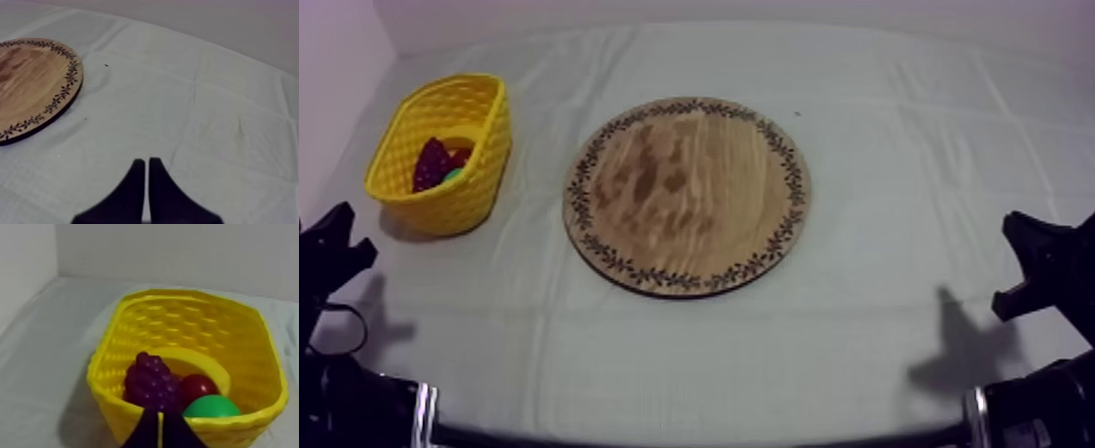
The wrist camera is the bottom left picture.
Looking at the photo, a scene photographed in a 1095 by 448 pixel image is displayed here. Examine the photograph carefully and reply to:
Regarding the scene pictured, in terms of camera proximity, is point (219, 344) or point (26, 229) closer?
point (219, 344)

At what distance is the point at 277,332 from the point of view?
0.553 meters

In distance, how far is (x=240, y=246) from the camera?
25.54 inches

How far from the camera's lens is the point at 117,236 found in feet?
2.256

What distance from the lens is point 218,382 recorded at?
38.2 centimetres

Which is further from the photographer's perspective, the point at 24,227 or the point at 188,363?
the point at 24,227

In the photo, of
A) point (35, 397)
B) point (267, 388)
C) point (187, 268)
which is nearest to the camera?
point (267, 388)

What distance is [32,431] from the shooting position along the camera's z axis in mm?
346

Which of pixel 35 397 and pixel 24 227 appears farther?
pixel 24 227

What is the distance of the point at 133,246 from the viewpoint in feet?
2.277

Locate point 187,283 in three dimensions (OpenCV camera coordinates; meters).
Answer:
(0.091, -0.127, 0.716)

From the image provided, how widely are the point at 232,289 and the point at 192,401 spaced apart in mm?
435

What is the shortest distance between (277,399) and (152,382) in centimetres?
14.4

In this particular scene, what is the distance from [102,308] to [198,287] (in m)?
0.249

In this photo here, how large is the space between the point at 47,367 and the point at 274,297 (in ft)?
1.773

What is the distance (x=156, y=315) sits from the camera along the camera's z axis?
431 millimetres

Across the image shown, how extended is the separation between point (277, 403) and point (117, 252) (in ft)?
1.873

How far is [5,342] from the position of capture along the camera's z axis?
514 millimetres

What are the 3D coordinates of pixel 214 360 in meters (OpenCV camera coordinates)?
(0.094, 0.035, 0.428)

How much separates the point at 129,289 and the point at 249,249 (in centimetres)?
29.4

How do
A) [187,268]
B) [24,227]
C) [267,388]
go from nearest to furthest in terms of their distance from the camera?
[267,388], [24,227], [187,268]

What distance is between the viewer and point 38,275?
65.9 centimetres

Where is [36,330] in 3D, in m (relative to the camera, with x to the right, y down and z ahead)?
(-0.218, -0.012, 0.545)
